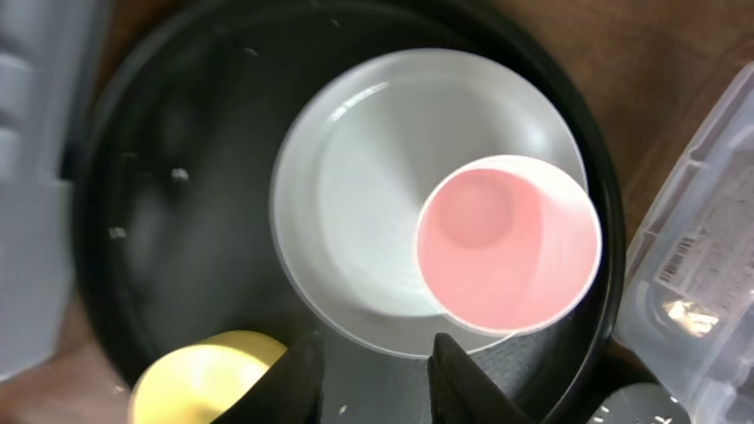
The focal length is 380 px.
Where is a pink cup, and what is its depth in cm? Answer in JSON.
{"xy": [507, 242], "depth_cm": 23.7}
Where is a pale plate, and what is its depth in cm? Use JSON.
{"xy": [354, 189], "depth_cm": 25.1}
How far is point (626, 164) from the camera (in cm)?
23.5
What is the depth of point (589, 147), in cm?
21.6
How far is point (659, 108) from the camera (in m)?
0.228
